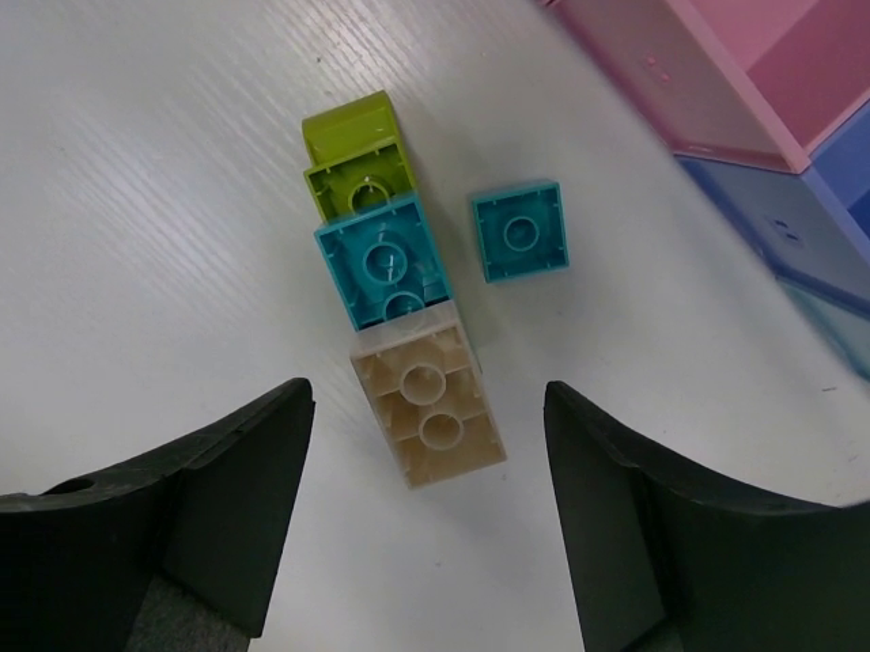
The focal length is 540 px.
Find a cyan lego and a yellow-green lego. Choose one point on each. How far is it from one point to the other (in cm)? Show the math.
Cyan lego: at (382, 257), depth ≈ 15.8 cm
Yellow-green lego: at (355, 146), depth ≈ 17.0 cm
Gap across the image ≈ 3.9 cm
Depth gap = 17.0 − 15.8 = 1.2 cm
Total distance = √(gap across the image² + depth gap²) = √(3.9² + 1.2²) = 4.1 cm
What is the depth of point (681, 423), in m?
0.254
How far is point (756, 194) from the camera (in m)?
0.175
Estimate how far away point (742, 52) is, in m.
0.194
